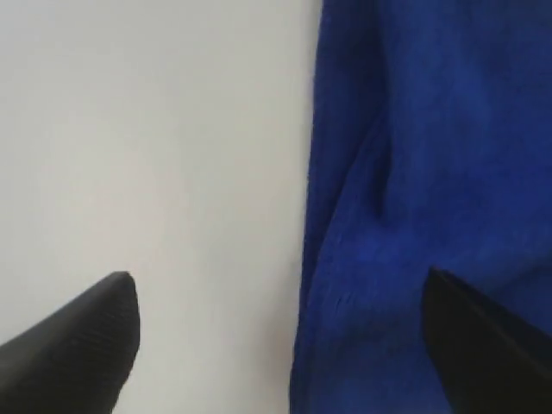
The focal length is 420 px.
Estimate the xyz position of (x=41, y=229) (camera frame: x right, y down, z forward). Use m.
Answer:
(-0.094, 0.017, 0.173)

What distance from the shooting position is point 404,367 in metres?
0.167

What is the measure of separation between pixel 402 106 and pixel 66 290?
151mm

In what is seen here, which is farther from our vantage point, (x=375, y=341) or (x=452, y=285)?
(x=375, y=341)

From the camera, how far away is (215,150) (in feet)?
0.571

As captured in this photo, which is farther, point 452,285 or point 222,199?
point 222,199

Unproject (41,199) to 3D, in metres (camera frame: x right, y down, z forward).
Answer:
(-0.093, 0.005, 0.172)

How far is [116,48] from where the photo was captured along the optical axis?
16.8 centimetres

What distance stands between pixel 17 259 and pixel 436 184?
16.6cm

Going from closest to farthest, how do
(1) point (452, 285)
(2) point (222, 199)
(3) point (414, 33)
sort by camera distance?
(1) point (452, 285) → (3) point (414, 33) → (2) point (222, 199)

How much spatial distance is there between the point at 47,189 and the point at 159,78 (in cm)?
6.3

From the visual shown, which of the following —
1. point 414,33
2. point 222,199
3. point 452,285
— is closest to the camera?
point 452,285

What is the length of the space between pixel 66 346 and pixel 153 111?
108 millimetres

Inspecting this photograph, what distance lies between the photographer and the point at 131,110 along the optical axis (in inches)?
6.72

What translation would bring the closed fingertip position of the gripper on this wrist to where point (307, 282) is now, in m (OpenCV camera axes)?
(0.011, 0.005, 0.046)

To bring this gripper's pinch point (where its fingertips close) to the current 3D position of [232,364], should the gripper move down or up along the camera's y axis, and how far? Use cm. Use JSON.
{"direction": "down", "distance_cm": 4.3}

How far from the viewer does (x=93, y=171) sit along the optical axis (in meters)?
0.172

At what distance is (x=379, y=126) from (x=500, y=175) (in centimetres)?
4.8

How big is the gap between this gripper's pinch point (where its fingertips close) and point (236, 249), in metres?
0.062

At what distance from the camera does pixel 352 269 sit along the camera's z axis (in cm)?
15.7

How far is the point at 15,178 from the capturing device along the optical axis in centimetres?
17.0

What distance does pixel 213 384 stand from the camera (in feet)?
0.597

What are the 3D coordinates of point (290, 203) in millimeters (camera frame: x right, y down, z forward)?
(7, 6, 178)

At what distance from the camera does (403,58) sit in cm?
15.2

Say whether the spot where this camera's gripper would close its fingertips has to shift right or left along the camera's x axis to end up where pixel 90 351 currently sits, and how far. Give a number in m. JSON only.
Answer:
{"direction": "left", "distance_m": 0.041}

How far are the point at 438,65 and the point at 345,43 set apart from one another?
0.113ft
